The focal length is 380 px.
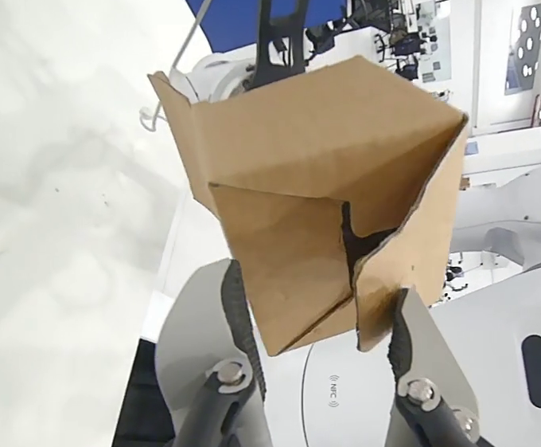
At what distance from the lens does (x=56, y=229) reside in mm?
377

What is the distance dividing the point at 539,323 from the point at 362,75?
319 mm

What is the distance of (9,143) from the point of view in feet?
1.170

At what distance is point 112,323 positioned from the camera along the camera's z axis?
40.9 centimetres

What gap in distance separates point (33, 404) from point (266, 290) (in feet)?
0.970

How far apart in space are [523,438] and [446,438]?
0.326 meters

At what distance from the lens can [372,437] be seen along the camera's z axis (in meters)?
0.385

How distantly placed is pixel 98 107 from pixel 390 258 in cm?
42.0

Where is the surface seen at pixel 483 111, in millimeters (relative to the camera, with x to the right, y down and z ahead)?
(3772, -2035, 6737)

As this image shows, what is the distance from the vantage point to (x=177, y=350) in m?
0.099

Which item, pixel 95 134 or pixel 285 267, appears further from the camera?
pixel 95 134

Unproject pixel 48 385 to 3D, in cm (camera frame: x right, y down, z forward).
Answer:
(-19.3, 13.8, 33.2)

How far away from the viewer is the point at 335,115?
0.434 ft

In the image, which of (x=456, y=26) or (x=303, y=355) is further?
(x=456, y=26)

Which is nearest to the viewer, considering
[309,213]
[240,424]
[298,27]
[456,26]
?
[240,424]

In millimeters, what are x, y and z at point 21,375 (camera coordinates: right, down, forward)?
(-204, 122, 315)

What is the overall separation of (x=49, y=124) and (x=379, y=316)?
0.380 meters

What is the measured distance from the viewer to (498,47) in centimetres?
626.8

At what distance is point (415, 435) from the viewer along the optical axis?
0.236 ft

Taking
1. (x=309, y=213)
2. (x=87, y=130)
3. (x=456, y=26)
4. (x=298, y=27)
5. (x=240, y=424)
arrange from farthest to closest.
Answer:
(x=456, y=26), (x=87, y=130), (x=298, y=27), (x=309, y=213), (x=240, y=424)

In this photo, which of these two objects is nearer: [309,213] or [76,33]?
[309,213]

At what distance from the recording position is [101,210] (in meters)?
0.428

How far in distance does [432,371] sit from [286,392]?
1.323 ft
